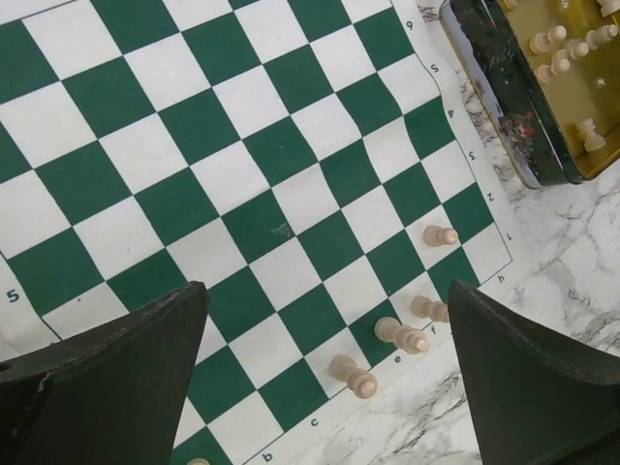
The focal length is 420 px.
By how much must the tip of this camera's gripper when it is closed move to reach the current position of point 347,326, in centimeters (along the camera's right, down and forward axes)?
(2.1, 4.6, 14.7)

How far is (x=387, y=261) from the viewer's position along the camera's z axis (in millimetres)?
304

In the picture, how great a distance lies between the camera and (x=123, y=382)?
0.096m

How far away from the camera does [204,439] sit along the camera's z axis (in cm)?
27.0

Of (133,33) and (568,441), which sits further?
(133,33)

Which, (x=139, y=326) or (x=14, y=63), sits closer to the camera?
(x=139, y=326)

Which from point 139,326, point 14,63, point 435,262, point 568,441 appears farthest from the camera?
point 435,262

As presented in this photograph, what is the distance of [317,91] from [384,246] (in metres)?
0.118

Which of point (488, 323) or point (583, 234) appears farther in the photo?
point (583, 234)

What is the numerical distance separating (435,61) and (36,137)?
0.875 feet

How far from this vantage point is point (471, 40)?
0.303 metres

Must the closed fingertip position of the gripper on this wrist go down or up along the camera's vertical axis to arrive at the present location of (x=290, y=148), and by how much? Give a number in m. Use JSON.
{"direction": "up", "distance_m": 0.077}

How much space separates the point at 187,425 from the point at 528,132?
0.314 m

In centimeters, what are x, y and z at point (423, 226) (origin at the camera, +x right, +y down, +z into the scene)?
(8.7, -0.5, 31.2)

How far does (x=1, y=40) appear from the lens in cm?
24.4

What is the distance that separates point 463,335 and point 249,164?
19.0 centimetres

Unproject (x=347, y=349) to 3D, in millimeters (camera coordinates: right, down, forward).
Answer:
(27, 83, 296)

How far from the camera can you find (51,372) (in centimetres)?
7.6

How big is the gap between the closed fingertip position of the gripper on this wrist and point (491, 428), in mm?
68

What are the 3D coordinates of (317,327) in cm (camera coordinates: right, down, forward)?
(0.6, 6.6, 29.0)

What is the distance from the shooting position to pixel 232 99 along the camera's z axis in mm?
275

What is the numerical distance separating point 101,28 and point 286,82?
11.1 centimetres

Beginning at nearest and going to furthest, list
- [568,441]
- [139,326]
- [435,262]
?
[568,441] < [139,326] < [435,262]

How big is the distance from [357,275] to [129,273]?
147 millimetres

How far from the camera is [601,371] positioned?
6.5 centimetres

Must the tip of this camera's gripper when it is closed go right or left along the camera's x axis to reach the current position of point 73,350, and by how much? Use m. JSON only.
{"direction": "left", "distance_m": 0.055}

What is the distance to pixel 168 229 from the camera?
0.264 m
